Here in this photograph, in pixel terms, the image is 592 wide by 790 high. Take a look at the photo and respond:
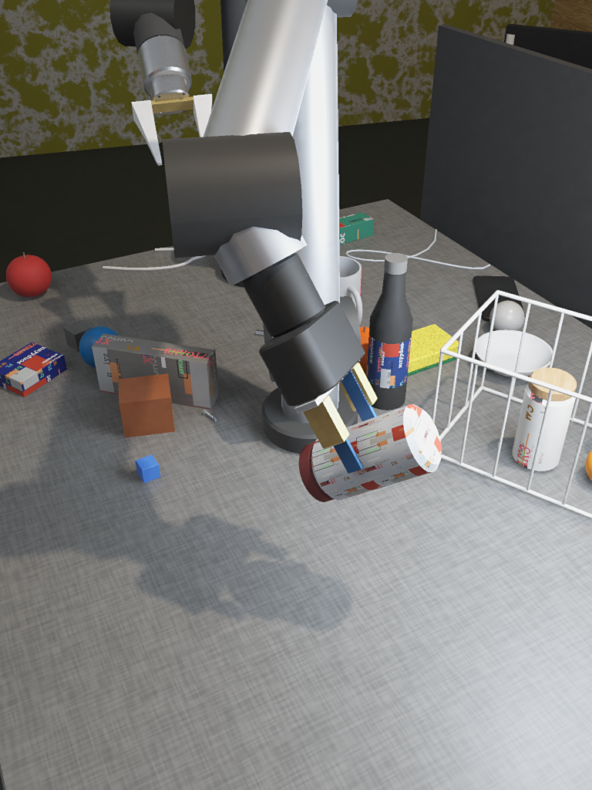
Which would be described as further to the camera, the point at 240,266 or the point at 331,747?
the point at 331,747

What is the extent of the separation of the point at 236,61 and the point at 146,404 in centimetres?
49.1

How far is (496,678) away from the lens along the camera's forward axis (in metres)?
0.780

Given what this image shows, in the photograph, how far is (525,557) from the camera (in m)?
0.909

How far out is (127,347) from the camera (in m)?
1.125

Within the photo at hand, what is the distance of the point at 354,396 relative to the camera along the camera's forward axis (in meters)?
0.768

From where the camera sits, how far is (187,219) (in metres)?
0.650

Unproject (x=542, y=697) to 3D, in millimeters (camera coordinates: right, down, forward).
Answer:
(243, 298, 764)

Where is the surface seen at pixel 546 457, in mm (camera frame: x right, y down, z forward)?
(326, 81, 1006)

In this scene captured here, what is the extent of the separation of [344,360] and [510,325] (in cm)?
64.0

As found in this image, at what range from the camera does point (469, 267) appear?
1.493 metres

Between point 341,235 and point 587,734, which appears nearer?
point 587,734

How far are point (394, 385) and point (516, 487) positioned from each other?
226 mm

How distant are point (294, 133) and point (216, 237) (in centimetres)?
26.9

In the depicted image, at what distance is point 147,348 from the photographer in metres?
1.123

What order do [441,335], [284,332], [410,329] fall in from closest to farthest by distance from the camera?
[284,332] → [410,329] → [441,335]

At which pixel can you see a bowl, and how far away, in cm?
[509,351], 125.2 cm

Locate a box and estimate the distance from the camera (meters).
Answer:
[158, 359], 1.111 meters

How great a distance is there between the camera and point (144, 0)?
109.3cm
